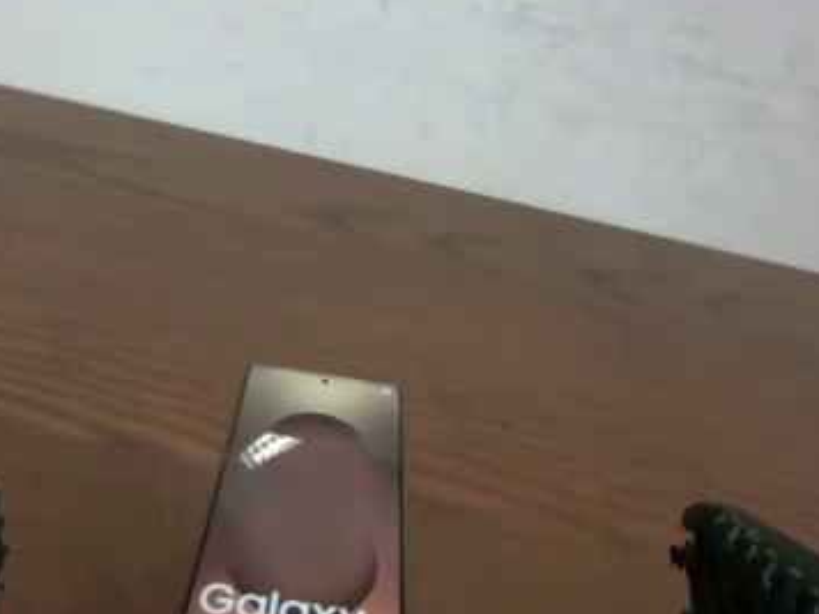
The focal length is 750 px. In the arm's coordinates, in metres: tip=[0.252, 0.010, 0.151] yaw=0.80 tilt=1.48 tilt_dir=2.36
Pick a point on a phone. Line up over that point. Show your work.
Phone: pixel (304, 486)
Going straight down, the gripper lands: below the picture
Offset right in the picture ≈ 0.011 m
Offset up in the picture ≈ 0.155 m
Picture right, in the arm's axes = (cos(yaw), sin(yaw)) = (cos(0.80), sin(0.80)) = (0.697, 0.717)
Picture up, in the arm's axes = (-sin(yaw), cos(yaw)) = (-0.717, 0.697)
Move = offset right × picture right + offset up × picture up = 0.011 × (0.697, 0.717) + 0.155 × (-0.717, 0.697) = (-0.103, 0.116) m
Goal = tip + move = (0.252, 0.010) + (-0.103, 0.116) = (0.149, 0.126) m
Length of the move = √((-0.103)² + 0.116²) = 0.155 m
Already lined up (within 0.02 m)? 0.155 ≥ 0.02, so no
